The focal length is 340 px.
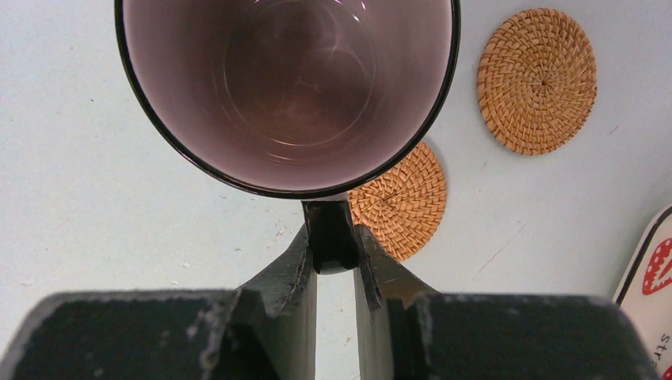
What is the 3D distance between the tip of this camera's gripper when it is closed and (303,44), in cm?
8.9

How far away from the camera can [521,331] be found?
0.102ft

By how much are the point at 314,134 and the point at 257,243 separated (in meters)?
0.10

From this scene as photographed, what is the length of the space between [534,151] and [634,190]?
120 millimetres

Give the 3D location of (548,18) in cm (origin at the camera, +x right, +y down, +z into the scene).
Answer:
(15.5, -12.7, 24.8)

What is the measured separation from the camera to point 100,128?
0.19 metres

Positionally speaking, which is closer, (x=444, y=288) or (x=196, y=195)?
(x=196, y=195)

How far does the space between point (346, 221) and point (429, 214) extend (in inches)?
5.52

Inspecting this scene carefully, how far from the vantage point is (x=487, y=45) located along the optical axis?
0.792 ft

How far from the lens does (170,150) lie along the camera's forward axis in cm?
20.4

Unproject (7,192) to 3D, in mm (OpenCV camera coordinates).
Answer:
(-184, 1, 187)

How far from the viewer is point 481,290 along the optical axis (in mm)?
274

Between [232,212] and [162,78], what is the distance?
0.13m

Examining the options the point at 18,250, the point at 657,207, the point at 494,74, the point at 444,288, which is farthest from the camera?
the point at 657,207

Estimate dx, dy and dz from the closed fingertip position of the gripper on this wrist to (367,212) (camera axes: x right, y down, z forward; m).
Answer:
(0.020, -0.003, 0.085)

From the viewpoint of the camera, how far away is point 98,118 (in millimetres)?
193

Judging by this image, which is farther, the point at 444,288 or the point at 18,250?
the point at 444,288

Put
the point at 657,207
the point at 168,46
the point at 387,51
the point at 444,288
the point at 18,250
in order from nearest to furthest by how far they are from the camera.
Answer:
the point at 168,46
the point at 387,51
the point at 18,250
the point at 444,288
the point at 657,207

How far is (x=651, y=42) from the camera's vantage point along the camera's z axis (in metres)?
0.28

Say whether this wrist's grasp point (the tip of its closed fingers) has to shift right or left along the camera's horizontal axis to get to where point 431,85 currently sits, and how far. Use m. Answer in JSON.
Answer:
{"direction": "right", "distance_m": 0.028}

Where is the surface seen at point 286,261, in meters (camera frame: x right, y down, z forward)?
(-0.015, 0.020, 0.099)

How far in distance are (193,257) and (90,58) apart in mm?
128

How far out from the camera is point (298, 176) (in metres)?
0.11

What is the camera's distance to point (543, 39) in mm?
249

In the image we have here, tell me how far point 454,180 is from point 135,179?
21.4 centimetres

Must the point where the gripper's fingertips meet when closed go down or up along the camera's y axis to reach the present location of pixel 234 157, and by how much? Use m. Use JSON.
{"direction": "up", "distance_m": 0.028}
